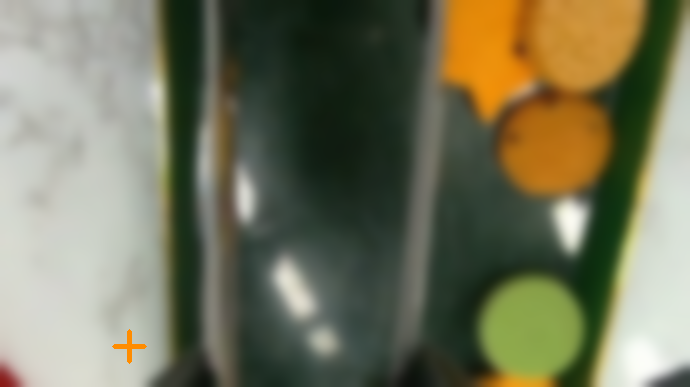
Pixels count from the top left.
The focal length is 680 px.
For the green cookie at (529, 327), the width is 4.5 centimeters.
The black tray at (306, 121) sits 26.5 centimeters from the camera.
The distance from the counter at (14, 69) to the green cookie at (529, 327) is 23.1 centimeters.
